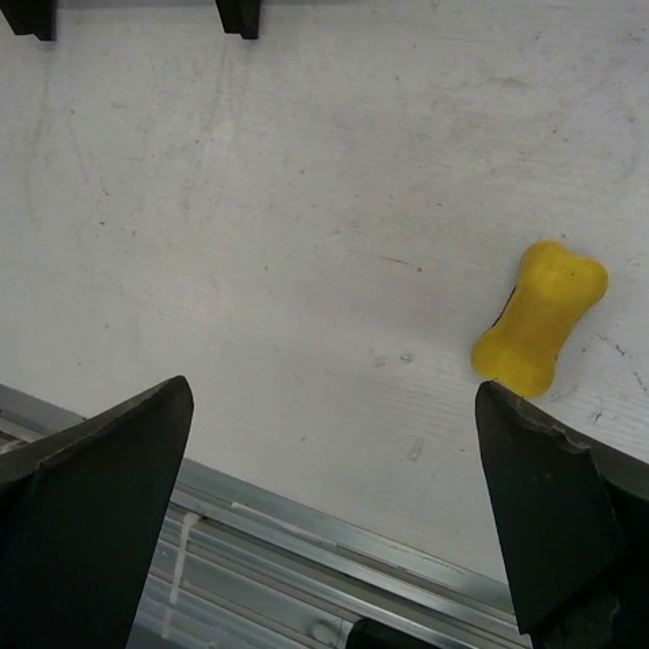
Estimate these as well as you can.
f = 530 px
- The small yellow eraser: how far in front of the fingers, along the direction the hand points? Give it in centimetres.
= 9.1
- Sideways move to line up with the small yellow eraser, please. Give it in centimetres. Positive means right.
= 10.1
